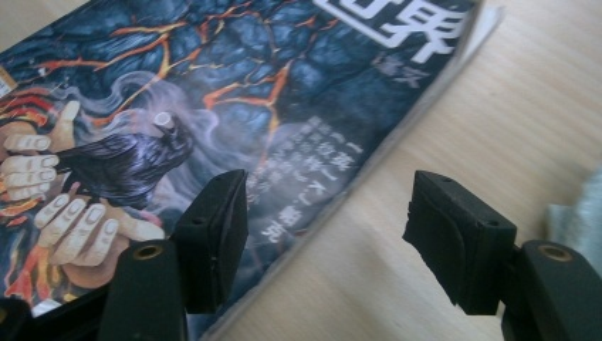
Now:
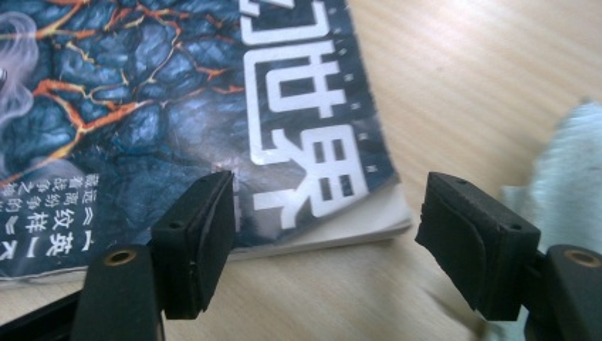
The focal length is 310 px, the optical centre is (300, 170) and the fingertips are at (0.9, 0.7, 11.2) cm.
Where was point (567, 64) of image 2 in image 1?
out of view
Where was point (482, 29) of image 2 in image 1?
[532, 59]
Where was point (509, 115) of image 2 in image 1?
[556, 141]
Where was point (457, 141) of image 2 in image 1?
[507, 161]
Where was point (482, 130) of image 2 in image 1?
[530, 152]
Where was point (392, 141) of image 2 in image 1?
[447, 156]
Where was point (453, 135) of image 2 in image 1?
[503, 155]
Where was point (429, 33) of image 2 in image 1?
[484, 61]
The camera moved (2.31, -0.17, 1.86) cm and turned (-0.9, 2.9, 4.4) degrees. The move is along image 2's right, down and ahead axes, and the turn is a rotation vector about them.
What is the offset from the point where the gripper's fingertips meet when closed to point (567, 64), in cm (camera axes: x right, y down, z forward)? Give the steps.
Match in image 1: out of view, so can't triangulate
Estimated depth: about 15.3 cm
Right of the camera = (x - centre x) * depth / focal length = (567 - 300) * 15.3 / 310 = 13.2 cm
Down from the camera = (y - centre y) * depth / focal length = (64 - 170) * 15.3 / 310 = -5.2 cm
Offset = (right, down, depth) - fingertips = (13.2, -5.2, 15.3) - (0.9, 0.7, 11.2) = (12.3, -5.9, 4.1) cm
Is that point where the fingertips would close? no
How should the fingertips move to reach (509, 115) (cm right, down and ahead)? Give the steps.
Match in image 1: (556, 141)
Lens distortion: small, but there's too little parallax to triangulate reliably
Estimated depth: about 14.0 cm
Right of the camera = (x - centre x) * depth / focal length = (509 - 300) * 14.0 / 310 = 9.4 cm
Down from the camera = (y - centre y) * depth / focal length = (115 - 170) * 14.0 / 310 = -2.5 cm
Offset = (right, down, depth) - fingertips = (9.4, -2.5, 14.0) - (0.9, 0.7, 11.2) = (8.5, -3.2, 2.8) cm
Is that point where the fingertips would close? no
